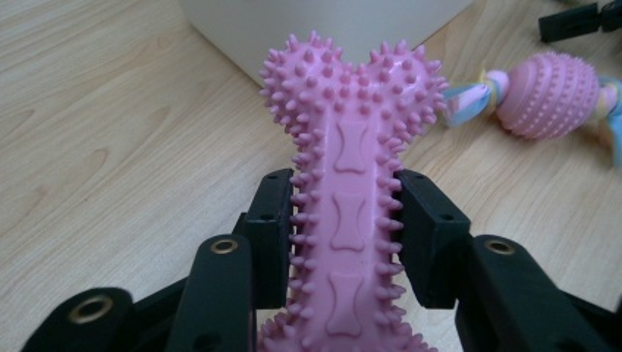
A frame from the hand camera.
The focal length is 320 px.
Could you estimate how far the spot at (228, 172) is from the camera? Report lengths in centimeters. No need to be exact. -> Approximately 21cm.
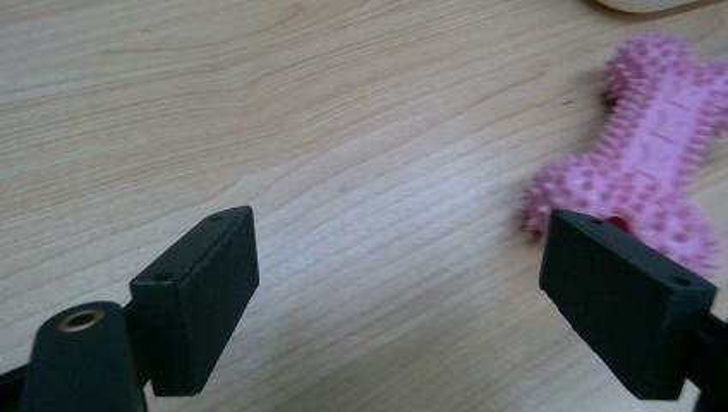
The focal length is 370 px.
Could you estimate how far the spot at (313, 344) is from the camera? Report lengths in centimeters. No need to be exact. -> Approximately 12cm.
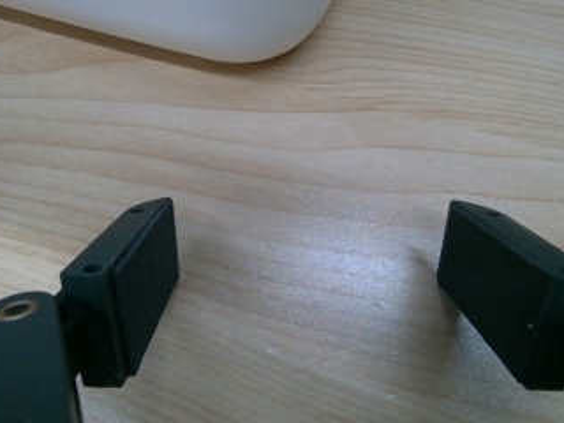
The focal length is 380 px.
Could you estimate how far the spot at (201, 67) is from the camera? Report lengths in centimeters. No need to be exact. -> Approximately 14cm.
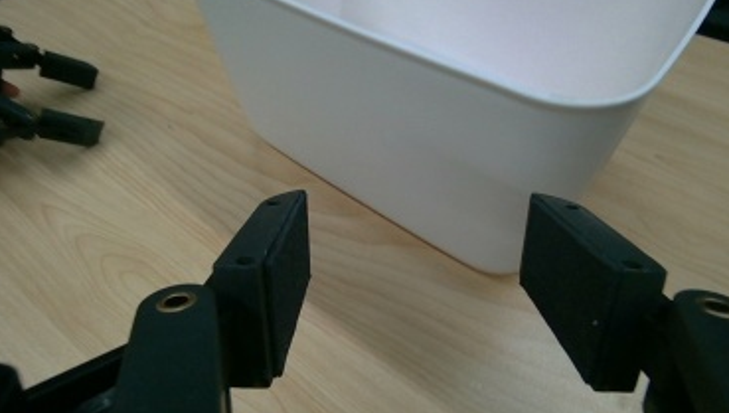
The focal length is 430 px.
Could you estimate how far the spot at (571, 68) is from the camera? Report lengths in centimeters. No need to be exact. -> Approximately 30cm.
